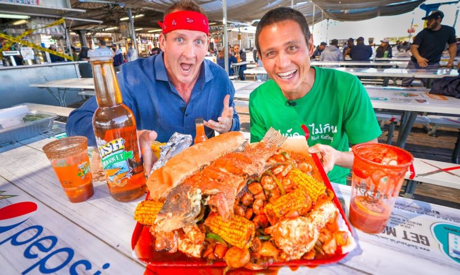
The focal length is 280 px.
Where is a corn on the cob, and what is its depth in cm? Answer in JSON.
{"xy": [288, 205], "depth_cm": 53.3}
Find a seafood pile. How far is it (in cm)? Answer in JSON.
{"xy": [249, 210], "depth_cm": 57.1}
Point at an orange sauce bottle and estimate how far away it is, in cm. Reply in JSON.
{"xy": [116, 132], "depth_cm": 61.9}
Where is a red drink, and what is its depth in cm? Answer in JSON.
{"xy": [375, 184], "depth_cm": 53.4}
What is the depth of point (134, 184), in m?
0.688
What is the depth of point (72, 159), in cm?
66.6
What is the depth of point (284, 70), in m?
0.885
